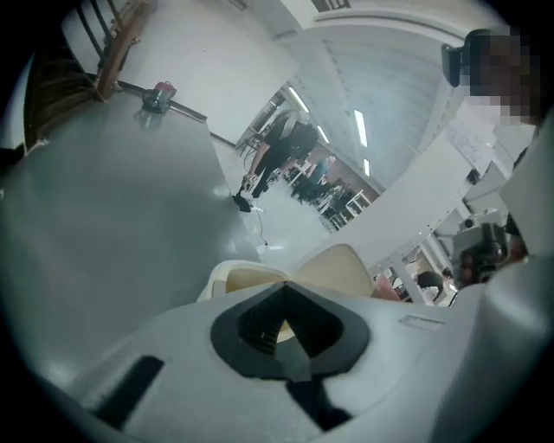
Measured in 3D, the distance from the point at [241, 105] to the point at [196, 170] is 8.5 feet.
The point at [235, 155] sits 9.8 feet from the camera.
Looking at the point at [195, 157] and the point at [242, 157], the one further back is the point at [242, 157].
Of the point at [183, 232] and the point at [241, 105], the one farther from the camera is the point at [241, 105].
